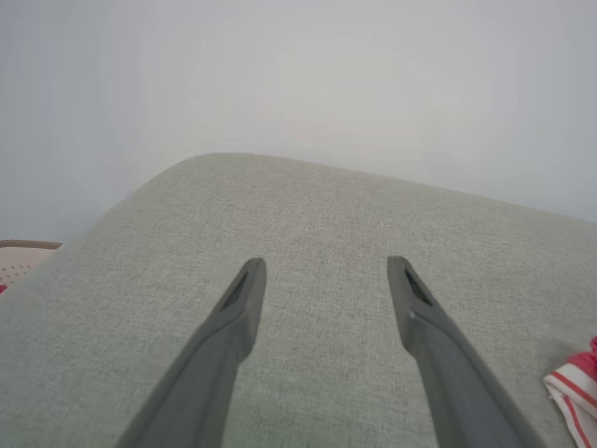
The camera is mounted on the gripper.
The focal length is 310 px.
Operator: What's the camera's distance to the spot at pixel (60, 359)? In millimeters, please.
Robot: about 195 millimeters
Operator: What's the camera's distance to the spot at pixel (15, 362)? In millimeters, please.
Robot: about 193 millimeters
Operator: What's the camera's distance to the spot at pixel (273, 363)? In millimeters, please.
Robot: about 187 millimeters
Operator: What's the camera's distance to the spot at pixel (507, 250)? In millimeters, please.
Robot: about 248 millimeters
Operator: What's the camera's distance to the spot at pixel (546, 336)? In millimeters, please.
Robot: about 186 millimeters
